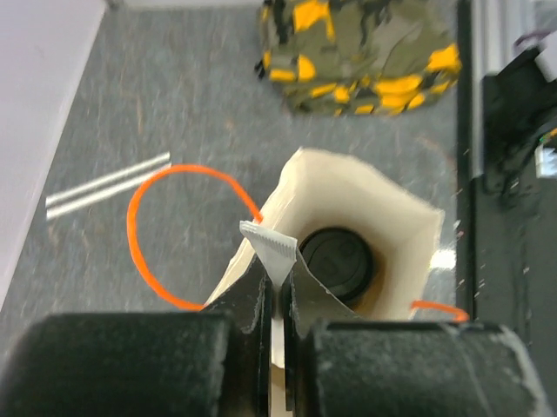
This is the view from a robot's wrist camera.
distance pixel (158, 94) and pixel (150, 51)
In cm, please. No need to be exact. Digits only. 11
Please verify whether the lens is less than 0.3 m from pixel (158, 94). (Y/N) N
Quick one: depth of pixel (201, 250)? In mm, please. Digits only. 534
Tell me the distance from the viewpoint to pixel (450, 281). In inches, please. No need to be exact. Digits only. 18
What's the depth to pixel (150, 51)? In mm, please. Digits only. 670
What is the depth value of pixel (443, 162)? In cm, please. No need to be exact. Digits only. 51
